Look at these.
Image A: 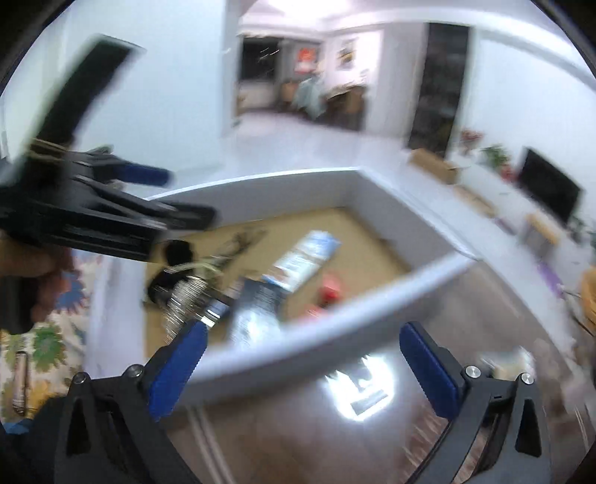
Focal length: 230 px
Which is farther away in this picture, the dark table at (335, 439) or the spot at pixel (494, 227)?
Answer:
The spot at pixel (494, 227).
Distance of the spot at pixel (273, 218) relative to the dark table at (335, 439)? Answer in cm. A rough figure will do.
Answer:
40 centimeters.
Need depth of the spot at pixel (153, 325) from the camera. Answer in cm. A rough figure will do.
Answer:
25 centimeters.
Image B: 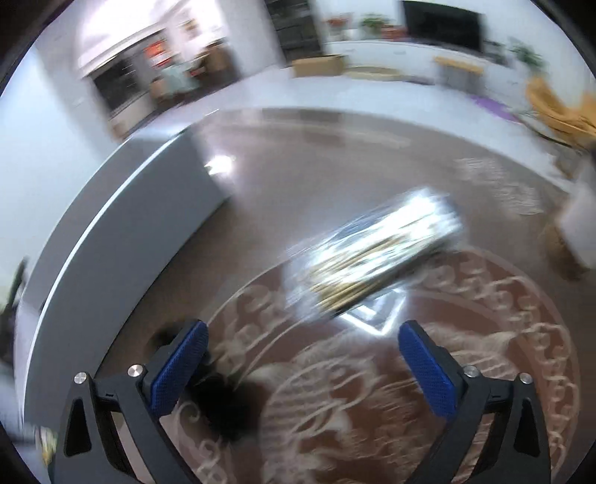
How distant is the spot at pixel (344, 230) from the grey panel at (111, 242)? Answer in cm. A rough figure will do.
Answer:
21 centimeters.
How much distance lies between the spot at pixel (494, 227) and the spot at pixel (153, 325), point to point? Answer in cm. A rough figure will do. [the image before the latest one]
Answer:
262 centimeters.
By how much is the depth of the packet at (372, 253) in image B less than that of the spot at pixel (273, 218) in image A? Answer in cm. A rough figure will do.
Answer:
31 centimeters.
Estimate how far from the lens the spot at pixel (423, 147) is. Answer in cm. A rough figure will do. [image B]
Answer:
23 centimeters.
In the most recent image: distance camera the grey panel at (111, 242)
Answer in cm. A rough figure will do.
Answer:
16 centimeters.
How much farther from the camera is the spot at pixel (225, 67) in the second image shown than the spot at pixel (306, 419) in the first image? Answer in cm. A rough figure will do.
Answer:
248 centimeters.
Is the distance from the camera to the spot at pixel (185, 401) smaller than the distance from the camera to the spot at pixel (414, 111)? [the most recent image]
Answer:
Yes.
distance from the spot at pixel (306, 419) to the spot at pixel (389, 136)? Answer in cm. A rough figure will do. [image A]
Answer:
454 centimeters.
